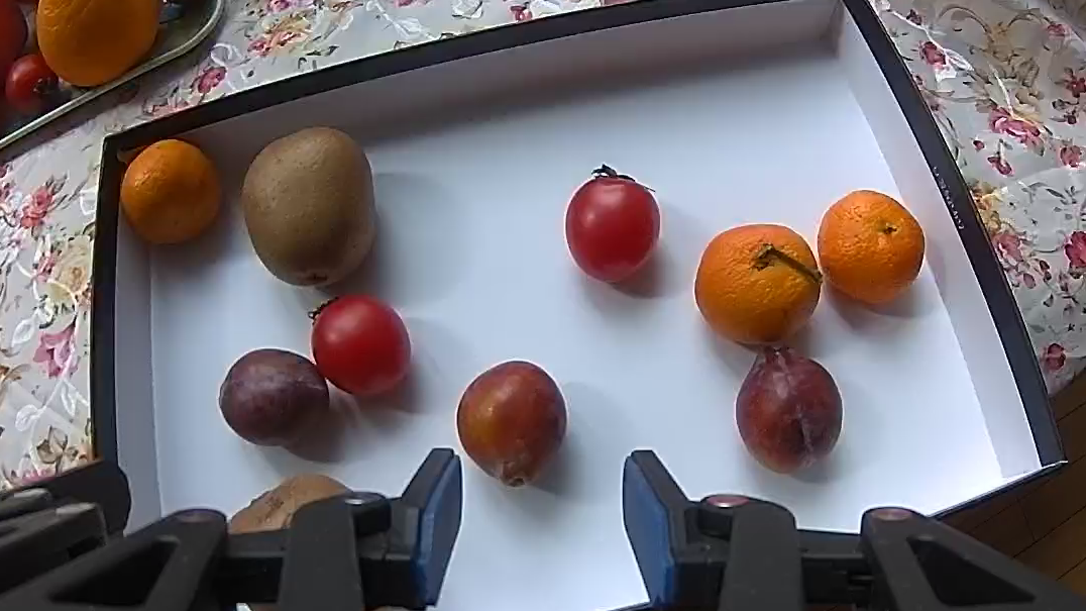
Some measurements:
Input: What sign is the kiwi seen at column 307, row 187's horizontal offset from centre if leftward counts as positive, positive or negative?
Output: positive
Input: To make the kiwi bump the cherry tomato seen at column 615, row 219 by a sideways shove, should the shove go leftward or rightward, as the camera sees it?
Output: rightward
